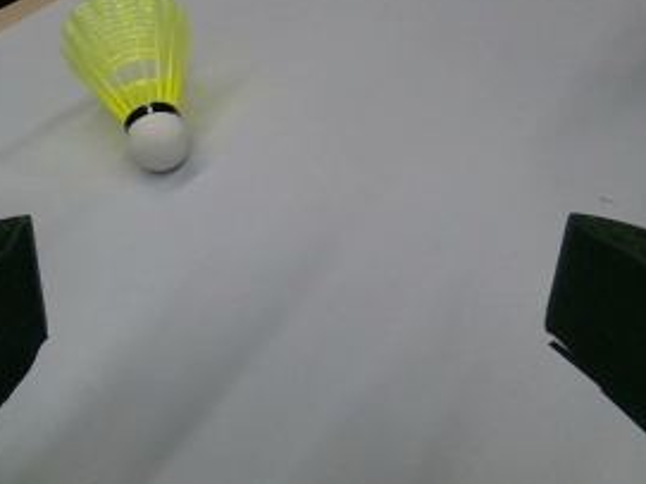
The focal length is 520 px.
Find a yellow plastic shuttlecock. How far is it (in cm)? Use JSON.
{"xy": [127, 25], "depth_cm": 23.4}
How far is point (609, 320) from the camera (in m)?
0.070
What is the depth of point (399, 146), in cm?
23.3
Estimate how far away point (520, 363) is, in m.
0.158
